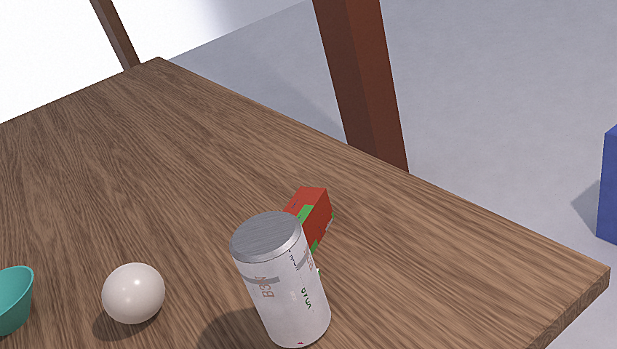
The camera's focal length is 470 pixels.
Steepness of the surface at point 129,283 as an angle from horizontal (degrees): 35
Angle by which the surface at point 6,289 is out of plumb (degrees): 34
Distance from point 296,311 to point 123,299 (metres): 0.197
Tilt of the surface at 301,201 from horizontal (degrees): 0
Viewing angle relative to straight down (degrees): 58
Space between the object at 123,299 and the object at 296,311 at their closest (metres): 0.125
